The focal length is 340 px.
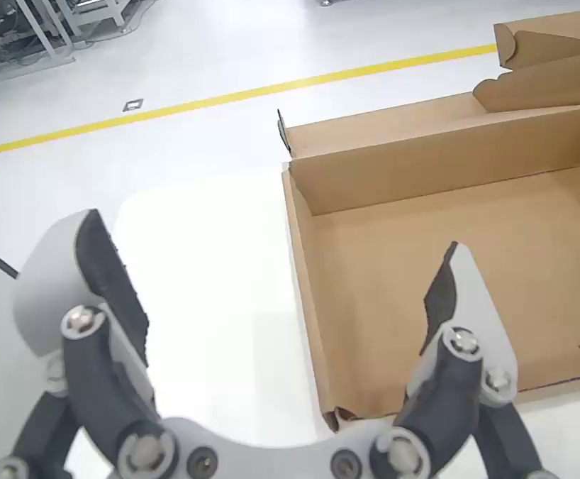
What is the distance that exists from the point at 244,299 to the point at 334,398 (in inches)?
5.71

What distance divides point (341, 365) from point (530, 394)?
0.104 metres

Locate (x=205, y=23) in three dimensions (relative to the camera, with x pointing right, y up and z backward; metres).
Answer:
(-0.652, 1.670, -2.487)

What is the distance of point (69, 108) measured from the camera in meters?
1.966

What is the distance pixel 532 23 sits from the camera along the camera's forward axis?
0.461m

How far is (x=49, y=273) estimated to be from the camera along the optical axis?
0.084 m

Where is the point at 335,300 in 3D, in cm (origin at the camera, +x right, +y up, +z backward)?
(3.9, -5.2, -29.4)

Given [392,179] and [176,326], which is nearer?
[176,326]

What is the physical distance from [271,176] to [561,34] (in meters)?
0.464

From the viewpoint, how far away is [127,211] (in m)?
0.404

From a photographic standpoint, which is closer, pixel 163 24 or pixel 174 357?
pixel 174 357

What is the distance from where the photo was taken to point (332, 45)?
199.4cm

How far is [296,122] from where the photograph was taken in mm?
1577

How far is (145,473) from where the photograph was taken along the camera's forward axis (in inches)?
2.21

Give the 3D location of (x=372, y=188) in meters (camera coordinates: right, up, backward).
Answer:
(0.084, 0.052, -0.348)

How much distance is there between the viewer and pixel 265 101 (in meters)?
1.713

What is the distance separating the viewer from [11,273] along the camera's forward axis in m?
0.500

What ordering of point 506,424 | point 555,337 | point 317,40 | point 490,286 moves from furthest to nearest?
1. point 317,40
2. point 490,286
3. point 555,337
4. point 506,424

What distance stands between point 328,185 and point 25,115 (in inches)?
99.62

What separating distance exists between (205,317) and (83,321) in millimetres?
234

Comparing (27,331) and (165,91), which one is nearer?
(27,331)

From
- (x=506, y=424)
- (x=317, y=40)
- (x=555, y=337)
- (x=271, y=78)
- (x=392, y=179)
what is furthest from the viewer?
(x=317, y=40)

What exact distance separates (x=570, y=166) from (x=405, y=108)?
24.7cm
